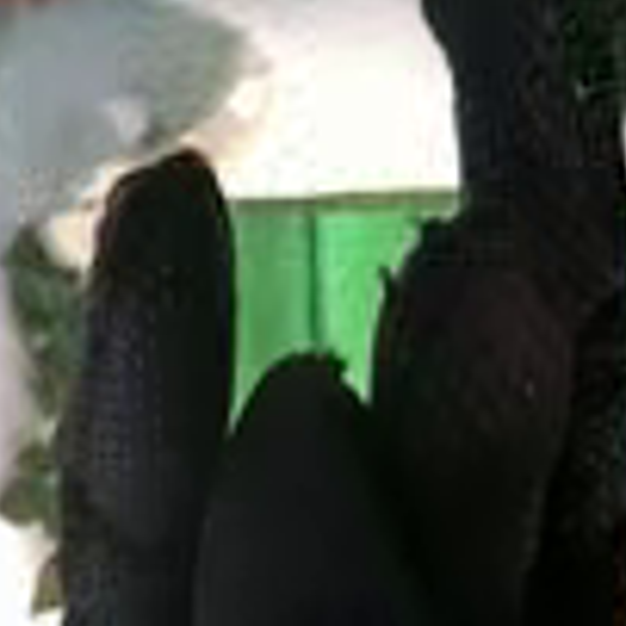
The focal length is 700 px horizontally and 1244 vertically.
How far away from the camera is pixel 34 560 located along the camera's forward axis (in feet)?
9.585

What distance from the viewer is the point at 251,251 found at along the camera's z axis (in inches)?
52.02

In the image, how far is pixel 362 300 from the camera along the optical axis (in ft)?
4.187

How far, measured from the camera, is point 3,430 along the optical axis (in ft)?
9.507
